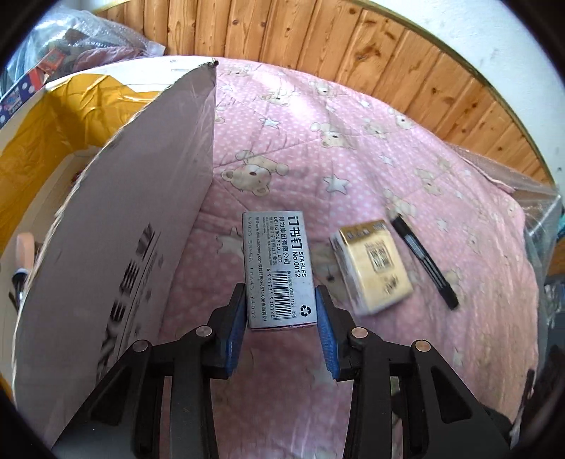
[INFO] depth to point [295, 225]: 5.2 inches
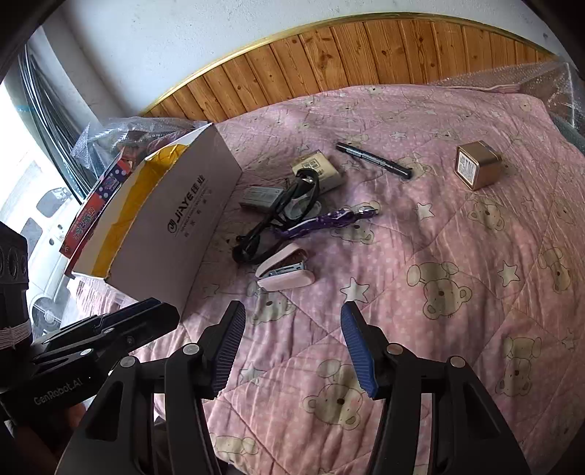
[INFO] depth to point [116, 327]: 3.7 inches
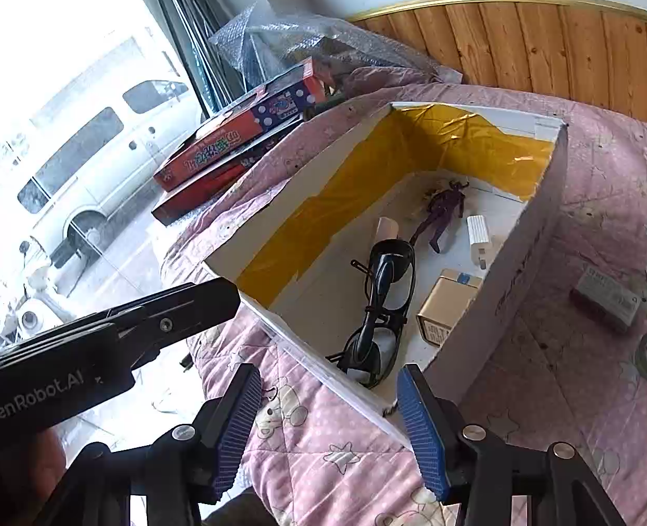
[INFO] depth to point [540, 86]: 19.3 inches
